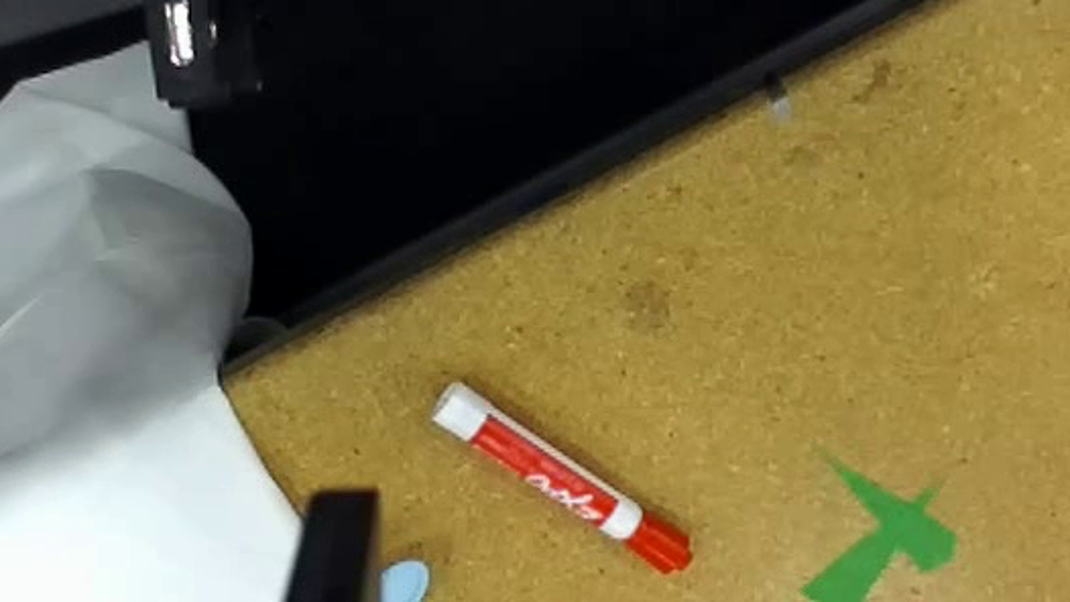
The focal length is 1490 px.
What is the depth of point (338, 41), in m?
1.22
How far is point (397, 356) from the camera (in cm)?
57.7
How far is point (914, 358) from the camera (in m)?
0.59
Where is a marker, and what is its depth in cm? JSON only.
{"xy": [560, 478], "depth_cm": 57.3}
